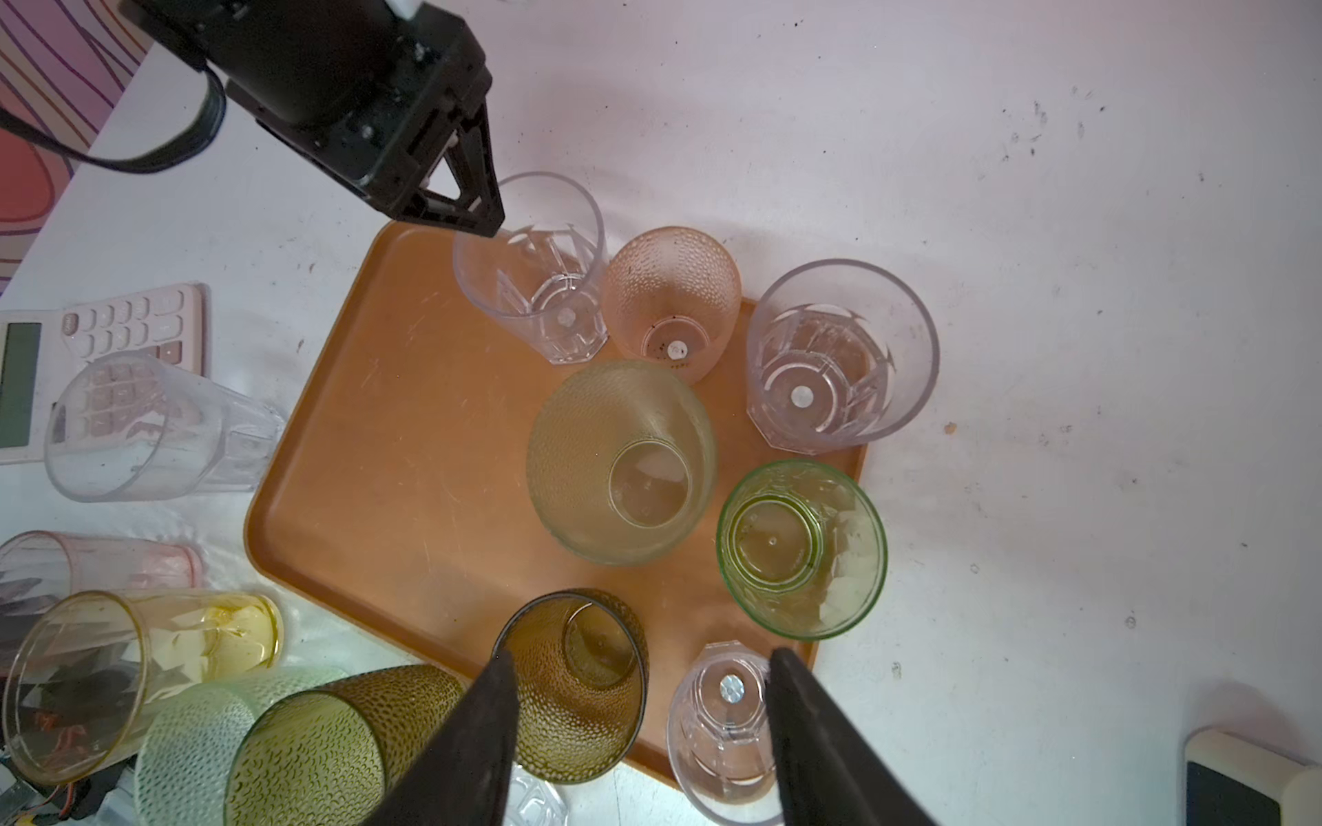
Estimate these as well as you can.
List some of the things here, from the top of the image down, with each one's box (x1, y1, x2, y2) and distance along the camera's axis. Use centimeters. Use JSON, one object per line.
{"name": "orange tray", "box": [245, 223, 816, 785], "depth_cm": 32.2}
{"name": "clear plastic cup", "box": [746, 259, 939, 455], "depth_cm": 27.6}
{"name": "clear plastic cup", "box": [45, 352, 285, 502], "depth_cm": 27.1}
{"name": "green glass cup", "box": [717, 460, 887, 641], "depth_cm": 27.4}
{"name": "brown glass cup", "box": [493, 589, 648, 783], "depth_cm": 28.1}
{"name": "clear plastic cup", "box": [667, 642, 783, 826], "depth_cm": 25.4}
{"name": "green glass cup", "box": [224, 665, 464, 826], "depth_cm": 21.7}
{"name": "clear plastic cup", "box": [135, 666, 346, 826], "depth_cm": 23.0}

